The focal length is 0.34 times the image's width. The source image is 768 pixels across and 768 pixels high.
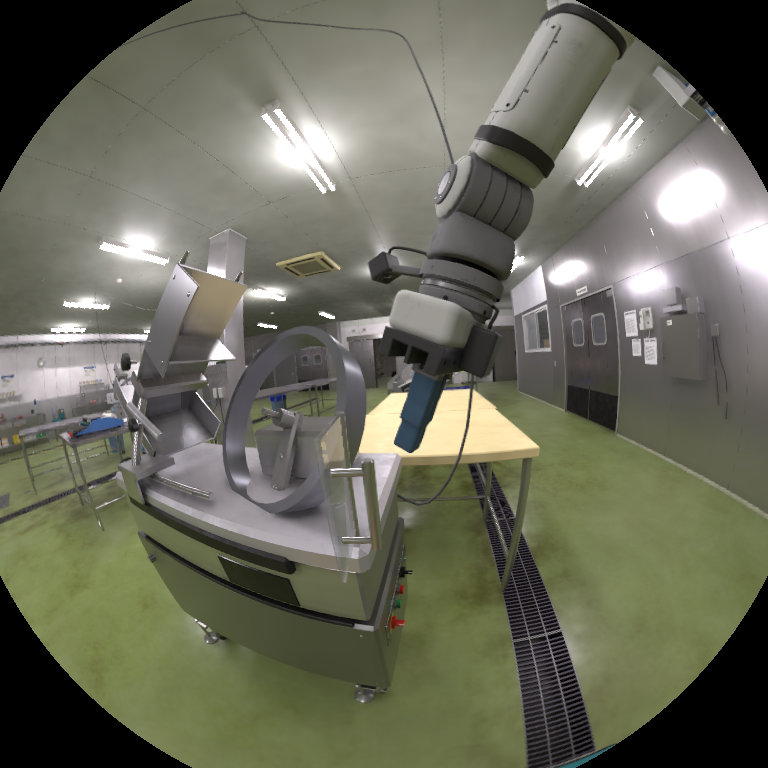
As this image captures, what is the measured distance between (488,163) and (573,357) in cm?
488.7

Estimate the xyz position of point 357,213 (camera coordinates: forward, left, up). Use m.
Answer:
(2.730, 0.330, 2.125)

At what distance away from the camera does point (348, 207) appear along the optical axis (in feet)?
8.43

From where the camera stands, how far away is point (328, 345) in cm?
47.7

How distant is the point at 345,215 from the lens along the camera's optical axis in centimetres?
274.8

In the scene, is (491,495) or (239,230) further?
(239,230)

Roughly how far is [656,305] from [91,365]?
12.49m

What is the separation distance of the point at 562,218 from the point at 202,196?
444.0 centimetres

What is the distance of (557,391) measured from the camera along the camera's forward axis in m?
4.44

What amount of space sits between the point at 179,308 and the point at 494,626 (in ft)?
5.14

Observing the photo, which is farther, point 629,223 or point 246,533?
point 629,223

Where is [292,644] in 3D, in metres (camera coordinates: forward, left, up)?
(0.384, 0.231, -0.659)

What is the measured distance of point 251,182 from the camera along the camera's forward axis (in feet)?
5.73

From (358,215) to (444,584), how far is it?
3.68 meters

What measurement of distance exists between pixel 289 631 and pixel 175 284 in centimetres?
83.7

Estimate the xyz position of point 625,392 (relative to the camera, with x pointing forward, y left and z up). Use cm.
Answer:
(230.5, -311.6, -11.0)

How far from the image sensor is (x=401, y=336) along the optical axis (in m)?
0.17

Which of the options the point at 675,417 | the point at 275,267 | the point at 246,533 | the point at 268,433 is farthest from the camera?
the point at 275,267

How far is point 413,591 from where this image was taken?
1.02 metres

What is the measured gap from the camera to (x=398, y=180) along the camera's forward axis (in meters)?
2.10

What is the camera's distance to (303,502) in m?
0.39

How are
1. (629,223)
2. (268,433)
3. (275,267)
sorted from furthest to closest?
(275,267) → (629,223) → (268,433)

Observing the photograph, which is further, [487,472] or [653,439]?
[653,439]
